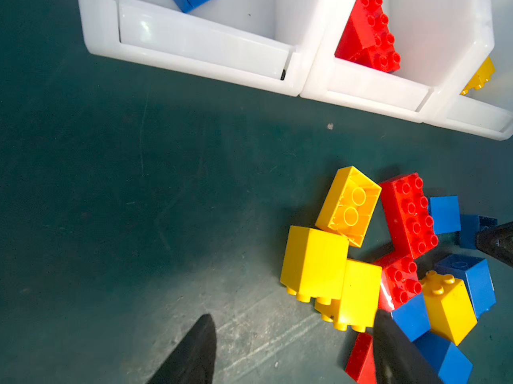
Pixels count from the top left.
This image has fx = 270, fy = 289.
Looking at the image, how far left or right of the fingertips is the red lego at (x=405, y=202)?

Right 0.095 m.

How far in front of the end effector tip, along its axis, is the red lego at (x=405, y=202)?

Approximately 0.122 m.

Quick check: fingertips to the small yellow brick at (x=351, y=311), along the approach axis, how far?

Approximately 0.055 m.

Where does the small yellow brick at (x=351, y=311) sit, left or right, with respect to the gripper?

Right.

